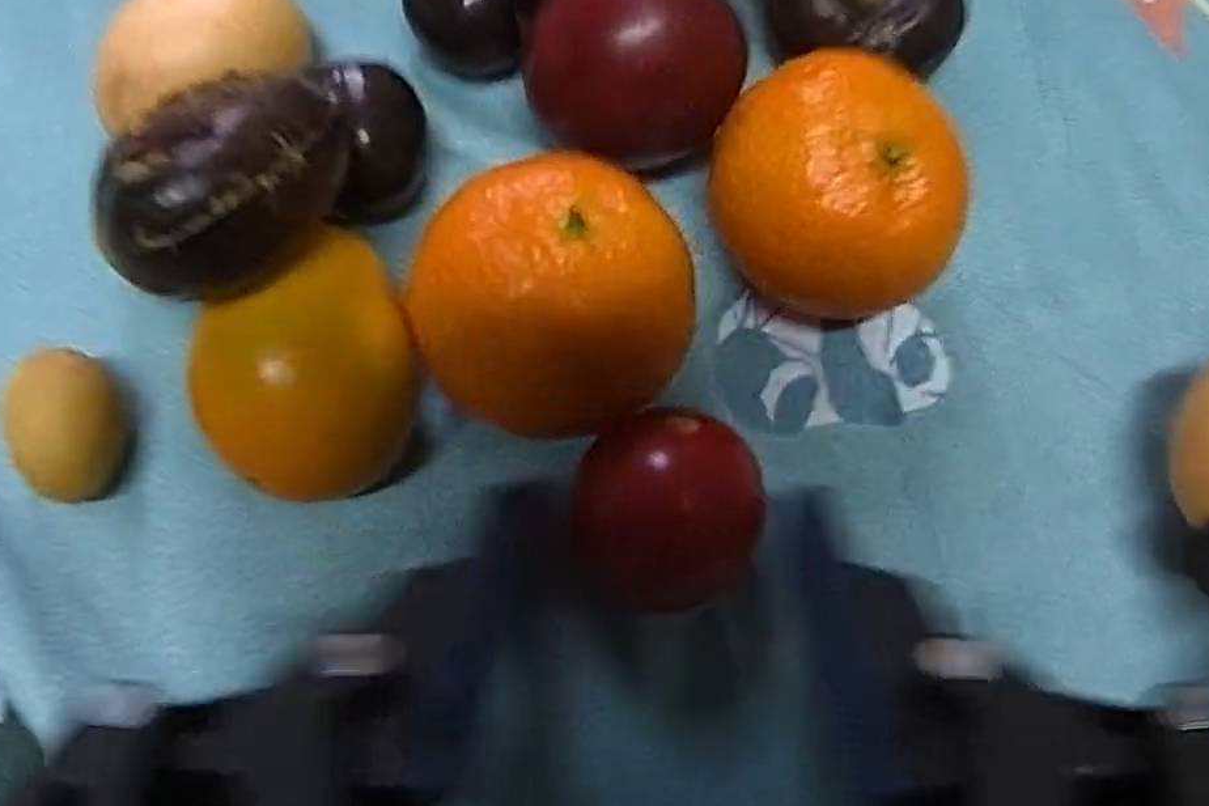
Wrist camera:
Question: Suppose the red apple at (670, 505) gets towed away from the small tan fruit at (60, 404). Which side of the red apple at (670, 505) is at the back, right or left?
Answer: left

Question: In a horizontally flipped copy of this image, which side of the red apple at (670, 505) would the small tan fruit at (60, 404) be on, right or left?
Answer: right

